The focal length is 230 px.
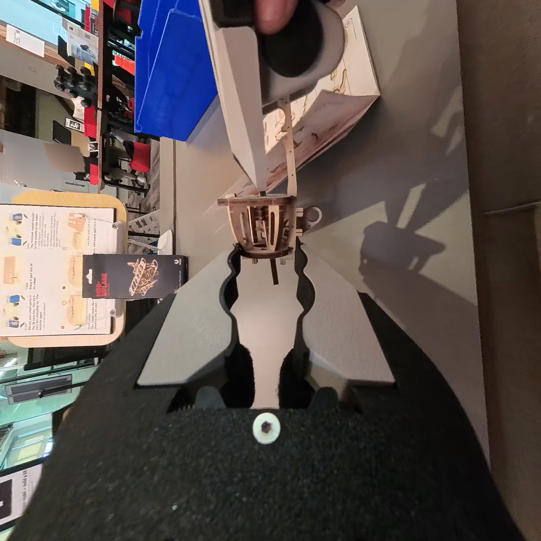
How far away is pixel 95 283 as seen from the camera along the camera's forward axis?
1.532ft

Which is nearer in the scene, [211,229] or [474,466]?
[474,466]

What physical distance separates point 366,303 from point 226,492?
72mm

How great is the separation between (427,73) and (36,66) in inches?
297.47

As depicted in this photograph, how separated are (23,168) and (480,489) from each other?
742.0cm

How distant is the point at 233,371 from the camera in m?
0.073

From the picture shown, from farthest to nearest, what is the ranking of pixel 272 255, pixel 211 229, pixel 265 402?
pixel 211 229 > pixel 265 402 > pixel 272 255

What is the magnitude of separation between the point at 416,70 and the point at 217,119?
341 mm

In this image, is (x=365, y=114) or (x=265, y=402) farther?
(x=265, y=402)

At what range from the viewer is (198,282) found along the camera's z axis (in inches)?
3.96

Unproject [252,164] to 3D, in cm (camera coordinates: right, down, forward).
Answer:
(-0.9, -5.4, 11.6)

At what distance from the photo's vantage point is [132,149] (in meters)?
3.824

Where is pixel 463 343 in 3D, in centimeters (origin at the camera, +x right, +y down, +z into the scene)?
(11.2, 4.2, 13.2)

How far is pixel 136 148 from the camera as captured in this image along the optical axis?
3.816 meters

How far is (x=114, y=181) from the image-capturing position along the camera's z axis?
3.713 metres

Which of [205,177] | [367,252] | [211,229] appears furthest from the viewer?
[205,177]

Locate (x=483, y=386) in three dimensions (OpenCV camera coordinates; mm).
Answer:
(117, 63, 125)

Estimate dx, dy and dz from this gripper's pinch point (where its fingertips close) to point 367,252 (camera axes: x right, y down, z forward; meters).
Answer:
(0.076, 0.001, 0.026)

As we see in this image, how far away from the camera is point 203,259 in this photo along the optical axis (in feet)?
1.450

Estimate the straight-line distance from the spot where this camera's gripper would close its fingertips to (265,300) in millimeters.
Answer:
141

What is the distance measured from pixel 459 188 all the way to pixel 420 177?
0.080 feet

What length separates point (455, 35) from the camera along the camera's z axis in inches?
5.37

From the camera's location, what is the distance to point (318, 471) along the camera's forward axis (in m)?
0.044

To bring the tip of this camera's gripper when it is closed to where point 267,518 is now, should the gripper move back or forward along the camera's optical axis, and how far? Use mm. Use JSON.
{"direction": "back", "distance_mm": 114}

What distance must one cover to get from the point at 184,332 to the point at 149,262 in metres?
0.468

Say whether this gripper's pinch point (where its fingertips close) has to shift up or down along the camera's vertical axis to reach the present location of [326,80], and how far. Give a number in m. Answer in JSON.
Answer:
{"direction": "up", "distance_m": 0.162}
